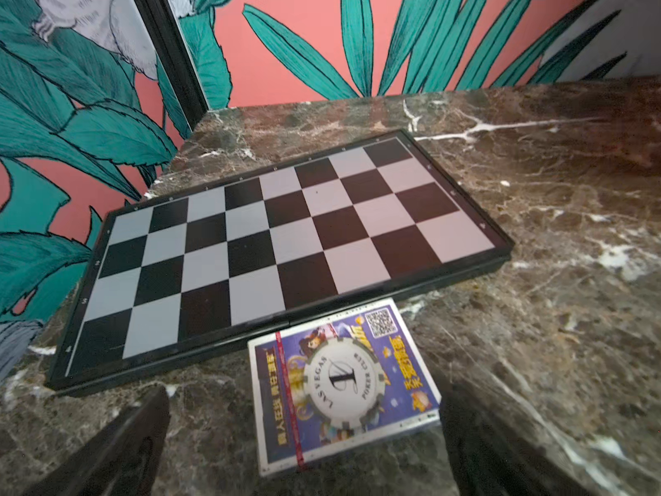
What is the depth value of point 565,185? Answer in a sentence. In this image, the depth of point 565,185 is roughly 242 millimeters.
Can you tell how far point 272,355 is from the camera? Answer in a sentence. The photo places point 272,355 at a depth of 154 millimeters.
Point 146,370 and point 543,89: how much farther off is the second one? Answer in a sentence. From the viewpoint, point 543,89 is farther than point 146,370 by approximately 185 millimeters.
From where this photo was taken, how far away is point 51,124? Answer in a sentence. Relative to the camera, point 51,124 sits at a depth of 233 millimeters.
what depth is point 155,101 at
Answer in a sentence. The camera is separated from point 155,101 by 360 millimeters.
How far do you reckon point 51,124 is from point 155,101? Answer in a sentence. Going straight from point 51,124 to point 155,101 covers 152 millimeters.
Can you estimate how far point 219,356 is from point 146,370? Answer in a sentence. A string stretched from point 146,370 to point 219,356 would measure 42 millimeters.
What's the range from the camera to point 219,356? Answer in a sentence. The depth of point 219,356 is 173 millimeters.
